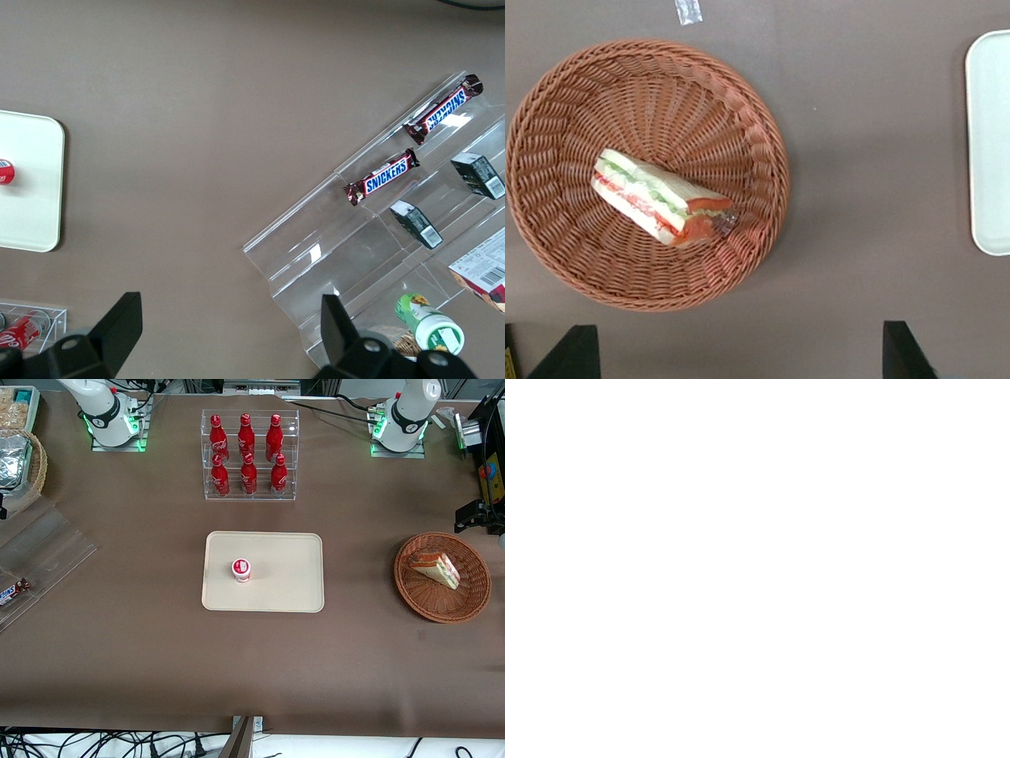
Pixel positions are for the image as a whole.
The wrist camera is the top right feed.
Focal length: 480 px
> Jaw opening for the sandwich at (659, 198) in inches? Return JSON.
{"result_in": 2.5}
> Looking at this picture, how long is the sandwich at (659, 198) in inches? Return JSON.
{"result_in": 6.2}
